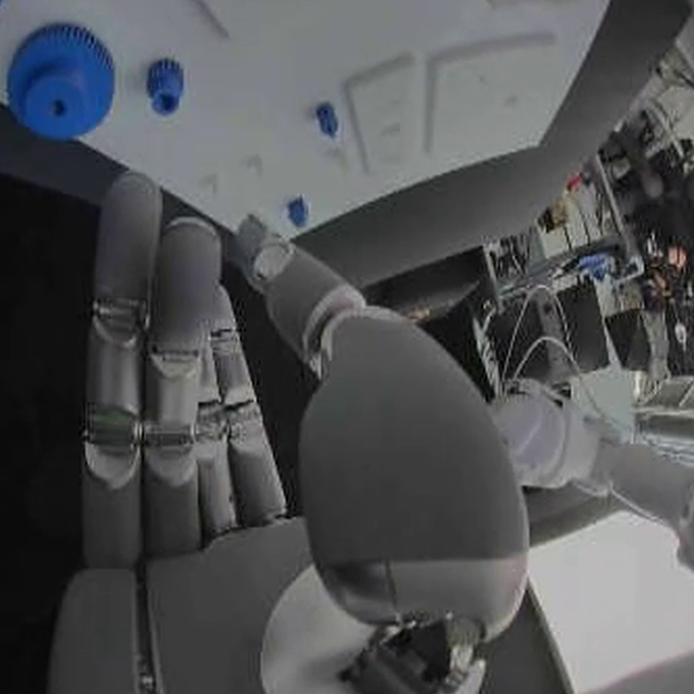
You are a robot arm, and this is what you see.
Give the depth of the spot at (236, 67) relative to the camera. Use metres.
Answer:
0.127 m
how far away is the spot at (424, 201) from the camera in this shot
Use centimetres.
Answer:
38.7 cm
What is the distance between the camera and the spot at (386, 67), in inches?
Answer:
6.2 in
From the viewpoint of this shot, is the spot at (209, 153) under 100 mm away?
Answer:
no
